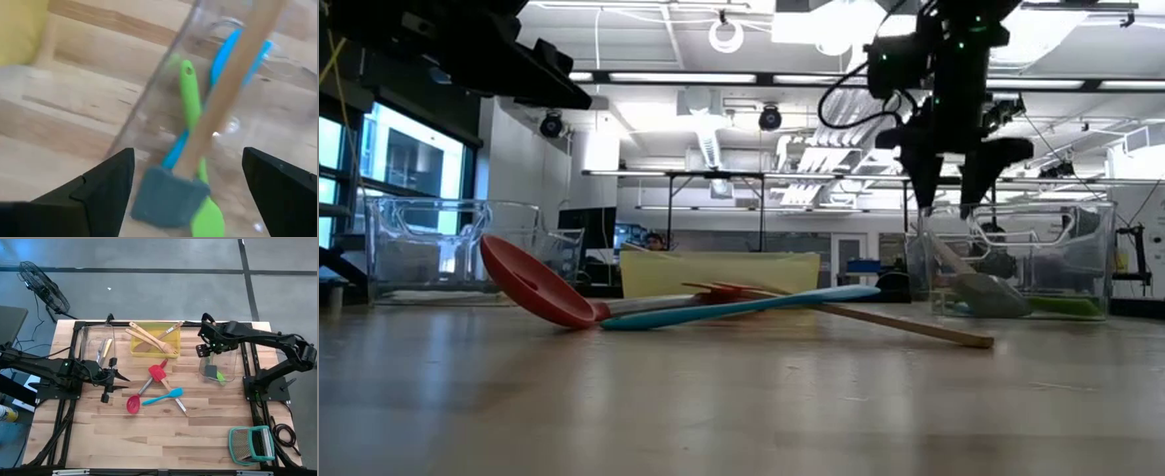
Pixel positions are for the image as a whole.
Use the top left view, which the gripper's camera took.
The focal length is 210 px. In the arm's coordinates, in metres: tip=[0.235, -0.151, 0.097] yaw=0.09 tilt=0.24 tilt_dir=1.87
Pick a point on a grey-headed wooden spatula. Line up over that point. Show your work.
Grey-headed wooden spatula: at (171, 198)
Going straight down, the gripper lands at: (188, 126)
Gap right in the picture ≈ -0.015 m
Gap up in the picture ≈ -0.062 m
Picture right, in the arm's axes = (cos(yaw), sin(yaw)) = (cos(0.09), sin(0.09)) = (0.996, 0.090)
Picture up, in the arm's axes = (-sin(yaw), cos(yaw)) = (-0.090, 0.996)
Move = gap right · picture right + gap up · picture up = -0.015 · (0.996, 0.090) + (-0.062) · (-0.090, 0.996) = (-0.009, -0.063) m
New position = tip + move = (0.235, -0.151) + (-0.009, -0.063) = (0.226, -0.214) m
Distance to move = √((-0.009)² + (-0.063)²) = 0.064 m
Lined up already (within 0.02 m)? 0.064 ≥ 0.02, so no
